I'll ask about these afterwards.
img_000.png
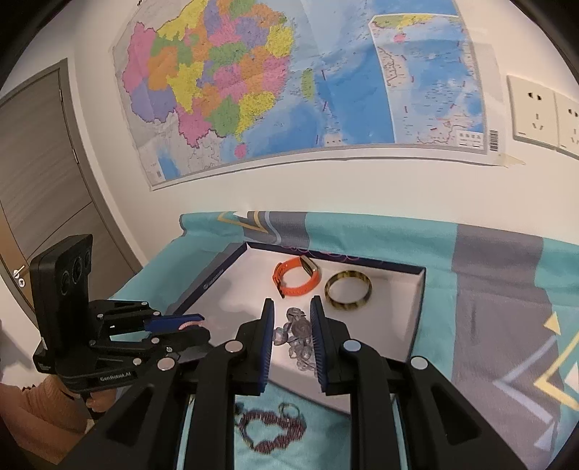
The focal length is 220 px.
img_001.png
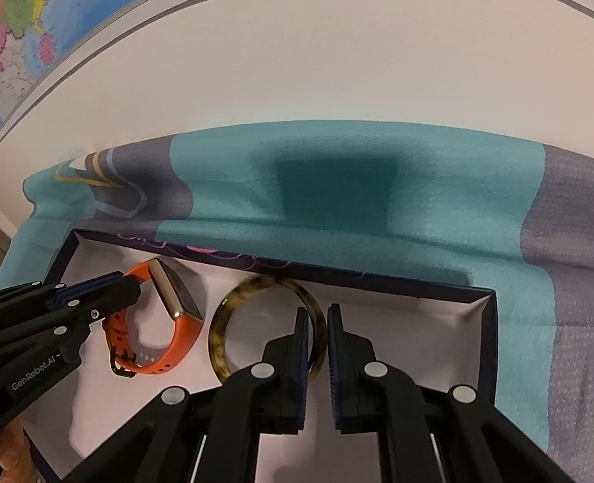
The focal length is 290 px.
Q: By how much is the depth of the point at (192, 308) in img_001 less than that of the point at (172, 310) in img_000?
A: 19.5 cm
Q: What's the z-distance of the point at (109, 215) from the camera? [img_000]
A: 107.5 cm
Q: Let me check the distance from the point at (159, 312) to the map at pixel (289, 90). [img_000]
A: 34.2 cm
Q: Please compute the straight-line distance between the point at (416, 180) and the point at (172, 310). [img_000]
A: 44.1 cm
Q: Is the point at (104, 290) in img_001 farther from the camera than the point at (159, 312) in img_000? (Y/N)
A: N
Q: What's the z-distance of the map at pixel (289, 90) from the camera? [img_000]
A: 27.4 cm
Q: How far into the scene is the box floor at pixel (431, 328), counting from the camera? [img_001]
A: 12.2 cm
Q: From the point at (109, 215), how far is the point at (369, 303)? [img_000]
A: 154.2 cm
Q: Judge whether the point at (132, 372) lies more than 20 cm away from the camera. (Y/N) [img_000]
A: N
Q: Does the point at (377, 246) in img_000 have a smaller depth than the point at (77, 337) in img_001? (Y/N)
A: N
